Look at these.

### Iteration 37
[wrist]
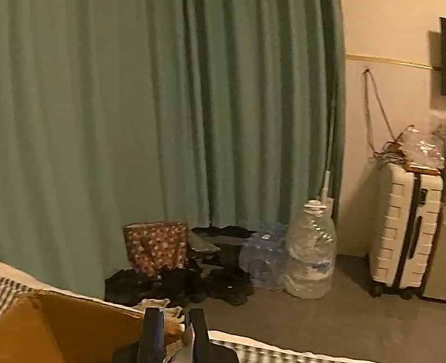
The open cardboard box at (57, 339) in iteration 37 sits 0.35 meters from the camera.

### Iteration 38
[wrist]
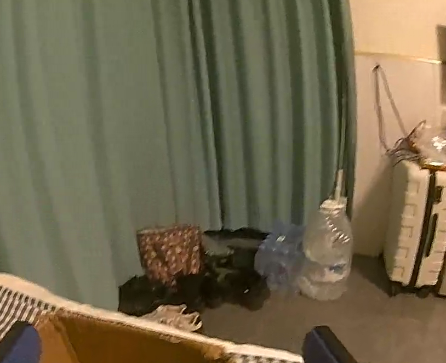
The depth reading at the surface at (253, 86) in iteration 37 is 1.85 meters.
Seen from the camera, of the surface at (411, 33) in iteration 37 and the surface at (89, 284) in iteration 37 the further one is the surface at (411, 33) in iteration 37.
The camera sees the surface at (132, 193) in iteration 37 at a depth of 1.55 meters.
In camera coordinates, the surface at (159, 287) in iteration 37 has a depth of 1.37 meters.
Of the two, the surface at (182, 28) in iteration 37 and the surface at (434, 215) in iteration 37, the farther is the surface at (182, 28) in iteration 37.
